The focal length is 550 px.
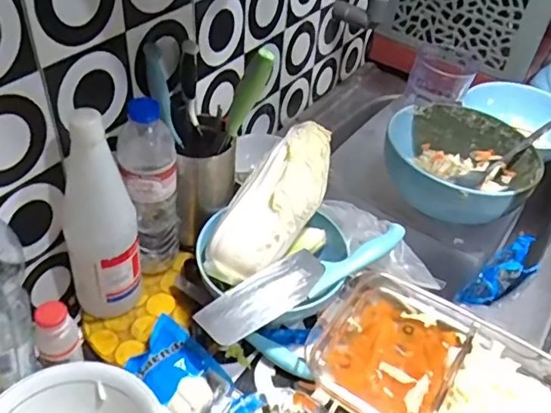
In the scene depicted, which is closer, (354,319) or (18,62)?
(18,62)

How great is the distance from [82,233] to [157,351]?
0.148 meters

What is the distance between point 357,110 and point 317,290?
0.461 metres

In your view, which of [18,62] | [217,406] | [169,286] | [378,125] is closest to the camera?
[18,62]

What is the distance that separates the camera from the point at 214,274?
1.975 ft

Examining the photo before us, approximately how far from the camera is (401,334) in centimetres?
61.9

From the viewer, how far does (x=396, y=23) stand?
0.957 meters

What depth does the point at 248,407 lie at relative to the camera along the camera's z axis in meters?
0.522

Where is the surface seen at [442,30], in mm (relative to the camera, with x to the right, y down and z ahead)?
(283, -298, 928)

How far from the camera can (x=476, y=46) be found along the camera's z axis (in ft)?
2.996

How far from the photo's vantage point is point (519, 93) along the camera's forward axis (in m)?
0.878

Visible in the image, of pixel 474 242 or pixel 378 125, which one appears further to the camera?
pixel 378 125

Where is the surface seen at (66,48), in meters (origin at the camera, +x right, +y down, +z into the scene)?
(-0.180, -0.137, 0.473)

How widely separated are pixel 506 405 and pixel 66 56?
538 millimetres

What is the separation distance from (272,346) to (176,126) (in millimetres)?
265

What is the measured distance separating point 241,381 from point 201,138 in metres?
0.277

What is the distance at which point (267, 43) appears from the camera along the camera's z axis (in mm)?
727

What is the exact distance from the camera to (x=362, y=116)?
951 millimetres

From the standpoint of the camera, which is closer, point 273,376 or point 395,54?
point 273,376

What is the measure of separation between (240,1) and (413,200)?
1.080 ft

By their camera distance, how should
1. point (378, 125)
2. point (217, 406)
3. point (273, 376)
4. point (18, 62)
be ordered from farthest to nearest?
point (378, 125)
point (273, 376)
point (217, 406)
point (18, 62)

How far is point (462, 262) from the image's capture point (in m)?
0.706

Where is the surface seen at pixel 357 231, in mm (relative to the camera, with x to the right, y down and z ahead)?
(105, 31, 699)
